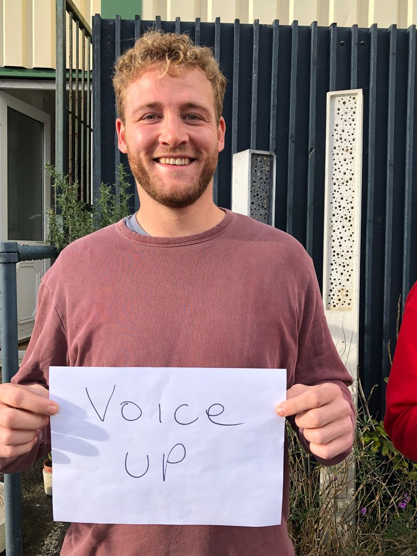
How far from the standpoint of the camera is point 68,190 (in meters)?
3.25

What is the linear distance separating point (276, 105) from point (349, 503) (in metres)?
2.84

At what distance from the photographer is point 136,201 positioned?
3.58 meters

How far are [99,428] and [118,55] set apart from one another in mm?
3180

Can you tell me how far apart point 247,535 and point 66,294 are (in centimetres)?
73

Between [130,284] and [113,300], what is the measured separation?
0.19 feet

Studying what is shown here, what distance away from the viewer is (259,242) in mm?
1226

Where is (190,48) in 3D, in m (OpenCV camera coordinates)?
(-0.05, -0.61, 1.23)

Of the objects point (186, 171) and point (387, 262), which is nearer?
point (186, 171)

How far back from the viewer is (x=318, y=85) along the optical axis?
3727 mm

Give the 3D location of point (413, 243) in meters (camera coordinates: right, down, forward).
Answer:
(1.70, -0.29, 3.88)

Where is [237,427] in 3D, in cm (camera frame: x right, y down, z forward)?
(6, 33, 104)

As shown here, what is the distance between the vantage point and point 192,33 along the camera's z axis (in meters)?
3.65

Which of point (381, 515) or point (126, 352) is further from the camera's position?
point (381, 515)

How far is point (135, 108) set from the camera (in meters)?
1.24

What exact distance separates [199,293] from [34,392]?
1.44 feet

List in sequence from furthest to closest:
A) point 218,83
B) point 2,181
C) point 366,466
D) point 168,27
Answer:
point 2,181, point 168,27, point 366,466, point 218,83

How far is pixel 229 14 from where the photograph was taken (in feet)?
15.1

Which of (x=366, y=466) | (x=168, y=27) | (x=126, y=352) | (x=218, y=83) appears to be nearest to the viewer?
(x=126, y=352)

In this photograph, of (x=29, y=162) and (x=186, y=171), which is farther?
(x=29, y=162)

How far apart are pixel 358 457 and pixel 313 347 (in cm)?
165

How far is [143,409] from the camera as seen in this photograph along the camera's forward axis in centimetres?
103

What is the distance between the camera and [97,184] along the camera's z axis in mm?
3521
